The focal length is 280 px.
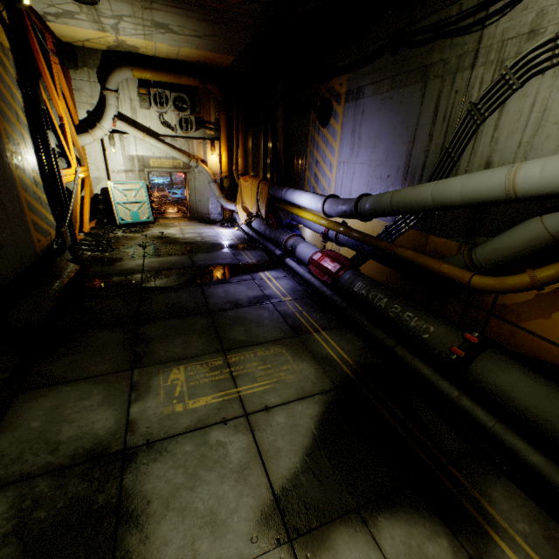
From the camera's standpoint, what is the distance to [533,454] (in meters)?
3.21

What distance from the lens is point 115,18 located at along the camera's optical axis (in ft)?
29.0

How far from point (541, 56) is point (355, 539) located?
6.57 m

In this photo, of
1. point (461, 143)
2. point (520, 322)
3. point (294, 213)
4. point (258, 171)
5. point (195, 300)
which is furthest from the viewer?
point (258, 171)

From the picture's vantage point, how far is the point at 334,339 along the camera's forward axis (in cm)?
564

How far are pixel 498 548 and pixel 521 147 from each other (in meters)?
5.18

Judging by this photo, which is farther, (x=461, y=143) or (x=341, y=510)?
(x=461, y=143)

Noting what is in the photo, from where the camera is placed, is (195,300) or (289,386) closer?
(289,386)

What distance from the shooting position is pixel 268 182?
11586mm

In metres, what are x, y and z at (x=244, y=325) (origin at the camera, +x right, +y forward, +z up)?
(-0.75, 5.96, -0.98)

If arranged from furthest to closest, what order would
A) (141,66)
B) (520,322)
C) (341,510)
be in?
(141,66) → (520,322) → (341,510)

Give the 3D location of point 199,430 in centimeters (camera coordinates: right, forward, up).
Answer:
(-104, 363, -196)

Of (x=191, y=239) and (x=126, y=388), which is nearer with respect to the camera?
(x=126, y=388)

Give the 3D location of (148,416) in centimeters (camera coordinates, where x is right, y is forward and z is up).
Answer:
(-178, 379, -185)

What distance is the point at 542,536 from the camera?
274 cm

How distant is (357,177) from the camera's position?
7977 mm

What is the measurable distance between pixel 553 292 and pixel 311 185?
25.7ft

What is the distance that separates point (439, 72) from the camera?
542 centimetres

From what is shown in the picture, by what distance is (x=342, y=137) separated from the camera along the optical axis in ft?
27.6

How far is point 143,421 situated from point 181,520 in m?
1.38

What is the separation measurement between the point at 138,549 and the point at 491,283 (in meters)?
5.13

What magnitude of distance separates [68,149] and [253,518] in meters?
13.0

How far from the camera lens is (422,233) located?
618cm
